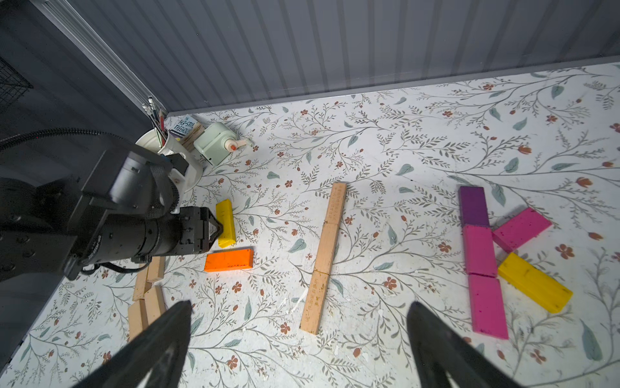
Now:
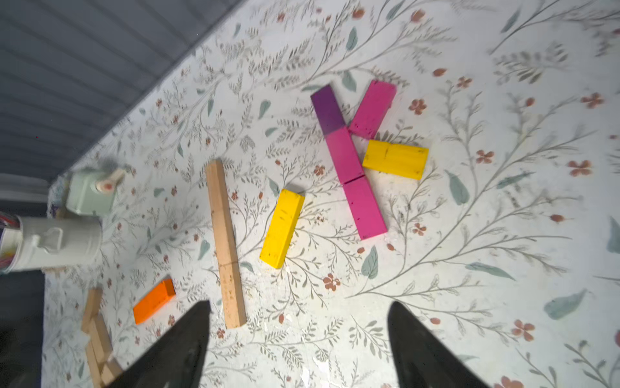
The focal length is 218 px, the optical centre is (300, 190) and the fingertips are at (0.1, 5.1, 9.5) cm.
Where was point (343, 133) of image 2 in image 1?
[487, 232]
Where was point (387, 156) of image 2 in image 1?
[527, 275]
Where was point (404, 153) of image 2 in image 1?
[546, 283]
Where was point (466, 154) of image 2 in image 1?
[608, 318]
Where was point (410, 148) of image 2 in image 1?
[554, 282]
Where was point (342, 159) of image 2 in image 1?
[478, 252]
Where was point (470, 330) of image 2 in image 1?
out of view
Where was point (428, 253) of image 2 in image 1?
[542, 384]
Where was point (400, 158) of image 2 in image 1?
[540, 284]
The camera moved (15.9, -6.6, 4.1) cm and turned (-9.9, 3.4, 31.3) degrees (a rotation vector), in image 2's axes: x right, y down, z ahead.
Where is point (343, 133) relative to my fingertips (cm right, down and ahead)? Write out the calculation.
In image 1: (487, 232)
Lens distortion: small
With the camera's turn undone = (487, 232) rotated by (9.9, -3.4, -31.3) degrees = (455, 98)
Parallax in x = 455 - 343 = 112 px
Pixels from centre = 455 - 300 = 155 px
Depth = (focal length * move right - pixels from centre * move ahead) / parallax = (218 * 15.9 - 155 * 4.1) / 112 = (3466.2 - 635.5) / 112 = 2830.7 / 112 = 25.3 cm
Right of the camera ≈ 5.0 cm
Down from the camera ≈ -6.2 cm
From the fingertips = (right, down, depth) - fingertips = (5.0, -6.2, 25.3) - (0.1, 5.1, 9.5) = (4.9, -11.3, 15.8) cm
If I closed now, would that point be between the fingertips? no
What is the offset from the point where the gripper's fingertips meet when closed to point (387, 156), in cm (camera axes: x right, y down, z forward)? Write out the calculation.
In image 1: (527, 275)
Lens distortion: small
With the camera's turn undone = (527, 275) rotated by (9.9, -3.4, -31.3) degrees = (502, 116)
Parallax in x = 502 - 387 = 115 px
Pixels from centre = 502 - 300 = 202 px
Depth = (focal length * move right - pixels from centre * move ahead) / parallax = (218 * 15.9 - 202 * 4.1) / 115 = (3466.2 - 828.2) / 115 = 2638 / 115 = 22.9 cm
Right of the camera ≈ 9.3 cm
Down from the camera ≈ -3.4 cm
From the fingertips = (right, down, depth) - fingertips = (9.3, -3.4, 22.9) - (0.1, 5.1, 9.5) = (9.2, -8.5, 13.4) cm
If I closed now, would that point be between the fingertips? no
